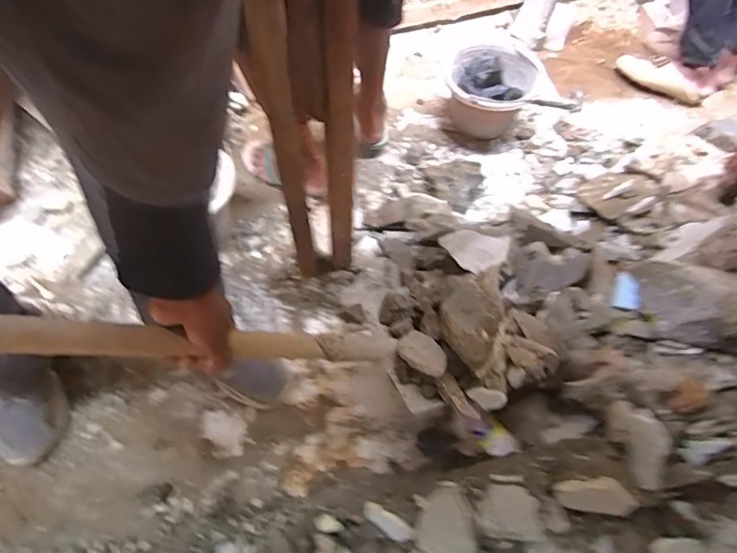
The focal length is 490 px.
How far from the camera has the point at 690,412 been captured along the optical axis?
71.7 cm

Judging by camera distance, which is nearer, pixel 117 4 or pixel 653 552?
pixel 117 4

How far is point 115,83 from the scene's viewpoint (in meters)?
0.29

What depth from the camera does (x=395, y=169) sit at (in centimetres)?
119.4

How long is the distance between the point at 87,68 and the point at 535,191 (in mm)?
1051

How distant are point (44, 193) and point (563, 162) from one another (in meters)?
1.24

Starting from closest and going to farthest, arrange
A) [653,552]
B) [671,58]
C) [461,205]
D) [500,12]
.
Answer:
[653,552]
[461,205]
[671,58]
[500,12]

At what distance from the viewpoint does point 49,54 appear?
0.935 ft

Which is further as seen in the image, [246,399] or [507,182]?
[507,182]

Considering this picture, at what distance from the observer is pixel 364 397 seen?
0.93 meters

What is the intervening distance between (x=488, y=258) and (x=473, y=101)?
1.396ft

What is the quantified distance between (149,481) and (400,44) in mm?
1302

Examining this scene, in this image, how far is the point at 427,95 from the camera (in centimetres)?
135.9

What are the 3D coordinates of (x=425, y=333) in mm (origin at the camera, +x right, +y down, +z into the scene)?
(93, 91, 771)

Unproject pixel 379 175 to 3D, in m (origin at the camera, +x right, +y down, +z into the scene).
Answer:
(0.028, -0.249, 1.197)

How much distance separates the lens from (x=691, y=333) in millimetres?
736

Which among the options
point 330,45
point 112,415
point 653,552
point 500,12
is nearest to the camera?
point 330,45

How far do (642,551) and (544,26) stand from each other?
1423 mm

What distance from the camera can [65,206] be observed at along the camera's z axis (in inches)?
44.06

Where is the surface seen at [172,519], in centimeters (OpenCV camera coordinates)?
(-31.4, 39.3, 79.7)

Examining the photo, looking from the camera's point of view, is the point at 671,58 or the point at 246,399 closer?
the point at 246,399

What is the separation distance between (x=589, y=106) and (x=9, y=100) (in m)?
1.47

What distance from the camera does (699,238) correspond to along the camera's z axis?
2.834ft
